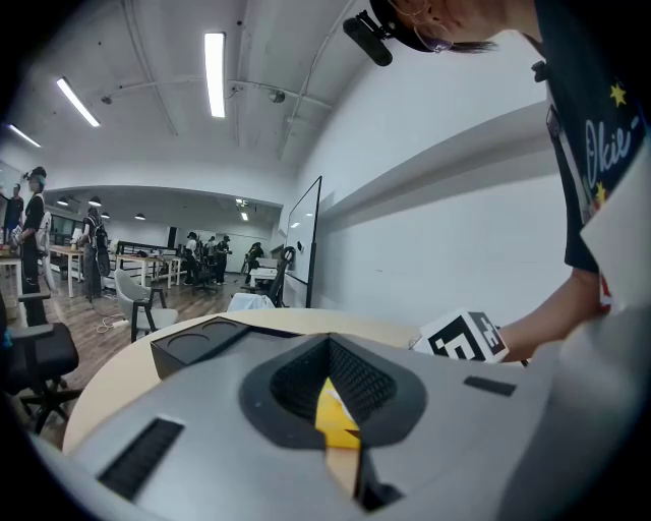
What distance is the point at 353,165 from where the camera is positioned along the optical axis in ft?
3.281

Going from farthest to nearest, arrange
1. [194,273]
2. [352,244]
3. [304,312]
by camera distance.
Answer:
[194,273] > [352,244] > [304,312]

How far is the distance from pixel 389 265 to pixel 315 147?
2.145m

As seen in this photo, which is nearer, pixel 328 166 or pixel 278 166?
pixel 328 166

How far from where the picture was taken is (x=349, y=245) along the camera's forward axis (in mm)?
1241

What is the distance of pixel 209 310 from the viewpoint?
7.204 feet

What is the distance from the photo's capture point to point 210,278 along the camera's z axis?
3.174 metres

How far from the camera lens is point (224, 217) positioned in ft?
13.447

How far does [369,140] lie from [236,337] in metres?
1.205

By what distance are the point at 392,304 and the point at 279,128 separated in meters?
3.171

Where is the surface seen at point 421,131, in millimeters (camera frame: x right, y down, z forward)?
(417, -563, 491)

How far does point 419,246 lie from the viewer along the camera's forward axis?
67.7cm

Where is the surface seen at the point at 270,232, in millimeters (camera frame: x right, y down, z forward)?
(-1876, -912, 4881)

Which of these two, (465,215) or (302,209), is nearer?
(465,215)

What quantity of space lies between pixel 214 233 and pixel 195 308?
270.8 centimetres

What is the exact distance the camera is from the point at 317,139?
197.6cm

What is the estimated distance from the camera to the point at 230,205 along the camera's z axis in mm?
4119
